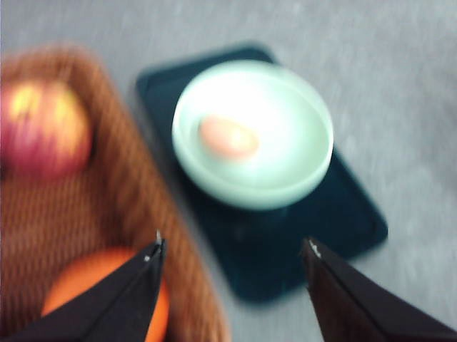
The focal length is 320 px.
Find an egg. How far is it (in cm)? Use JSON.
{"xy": [227, 138], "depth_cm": 32.3}
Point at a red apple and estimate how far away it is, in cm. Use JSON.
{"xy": [46, 130], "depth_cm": 22.9}
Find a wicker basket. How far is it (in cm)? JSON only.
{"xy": [115, 203], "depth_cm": 27.9}
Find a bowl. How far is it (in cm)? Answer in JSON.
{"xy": [255, 94], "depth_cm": 32.6}
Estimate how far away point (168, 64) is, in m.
0.360
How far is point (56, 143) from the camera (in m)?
0.235
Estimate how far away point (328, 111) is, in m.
0.374
